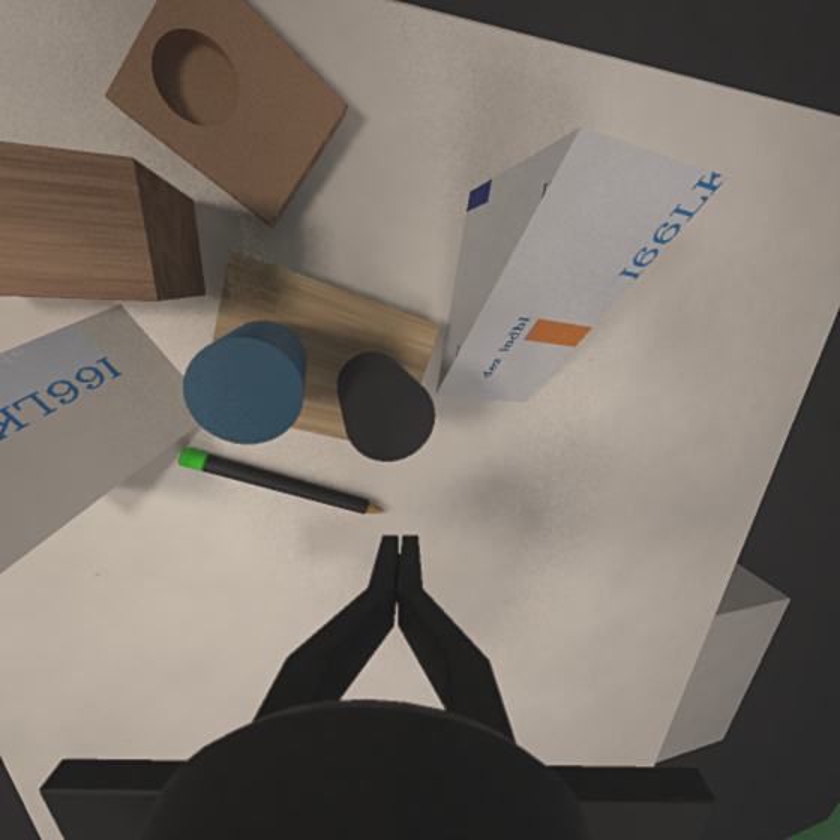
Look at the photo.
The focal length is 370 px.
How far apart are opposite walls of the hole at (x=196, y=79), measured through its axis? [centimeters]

3.0

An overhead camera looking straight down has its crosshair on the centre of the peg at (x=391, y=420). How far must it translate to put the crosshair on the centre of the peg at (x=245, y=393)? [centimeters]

5.4

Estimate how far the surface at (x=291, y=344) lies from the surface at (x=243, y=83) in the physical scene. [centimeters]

10.5

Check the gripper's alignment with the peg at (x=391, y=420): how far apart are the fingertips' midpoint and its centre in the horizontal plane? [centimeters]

5.6

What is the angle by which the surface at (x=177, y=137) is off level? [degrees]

1

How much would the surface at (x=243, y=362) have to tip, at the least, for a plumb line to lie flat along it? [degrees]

90

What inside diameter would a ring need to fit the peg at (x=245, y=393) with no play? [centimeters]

3.8

